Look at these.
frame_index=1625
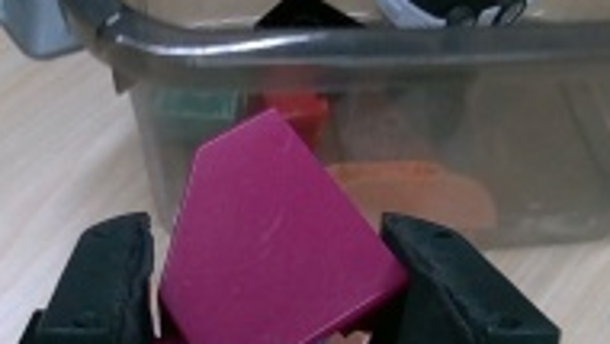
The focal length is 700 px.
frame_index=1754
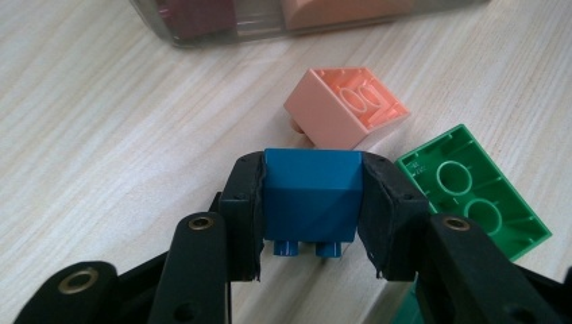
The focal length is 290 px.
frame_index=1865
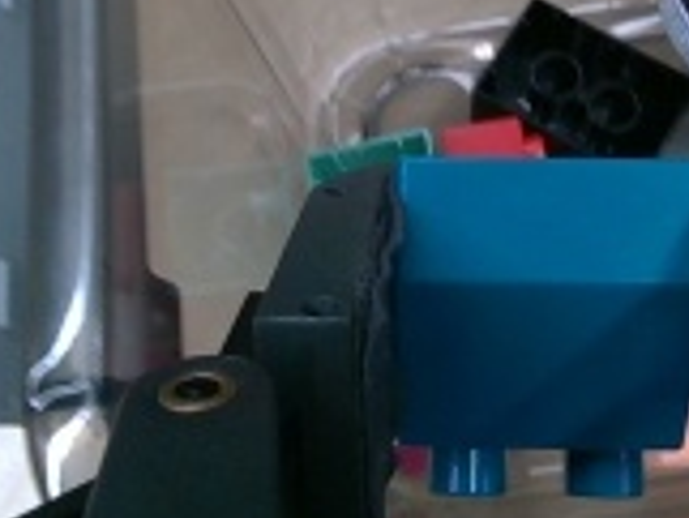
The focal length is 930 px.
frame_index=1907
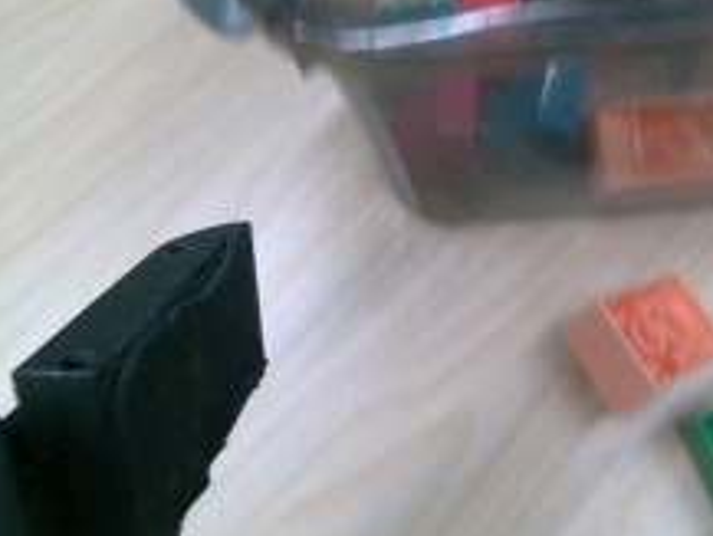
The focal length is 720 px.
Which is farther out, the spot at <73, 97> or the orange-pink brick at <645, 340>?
The spot at <73, 97>
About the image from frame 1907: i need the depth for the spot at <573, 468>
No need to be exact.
About 23 centimeters
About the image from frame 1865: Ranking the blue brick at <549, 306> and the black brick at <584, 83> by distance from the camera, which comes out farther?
The black brick
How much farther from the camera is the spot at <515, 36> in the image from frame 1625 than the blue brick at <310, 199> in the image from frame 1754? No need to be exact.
7 centimeters
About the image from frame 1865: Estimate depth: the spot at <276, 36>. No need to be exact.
About 23 centimeters
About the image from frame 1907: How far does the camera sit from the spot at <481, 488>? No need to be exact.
About 23 centimeters
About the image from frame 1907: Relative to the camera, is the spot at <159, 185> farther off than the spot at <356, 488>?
Yes
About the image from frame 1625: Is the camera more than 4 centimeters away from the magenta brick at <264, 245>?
Yes
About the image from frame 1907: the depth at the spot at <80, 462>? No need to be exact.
About 7 centimeters
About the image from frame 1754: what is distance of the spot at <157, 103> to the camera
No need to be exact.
About 14 centimeters
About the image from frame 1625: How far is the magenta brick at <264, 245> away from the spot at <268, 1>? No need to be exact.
About 26 centimeters
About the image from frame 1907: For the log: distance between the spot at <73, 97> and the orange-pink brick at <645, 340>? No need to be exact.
About 25 centimeters
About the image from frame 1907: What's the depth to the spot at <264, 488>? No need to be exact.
About 24 centimeters
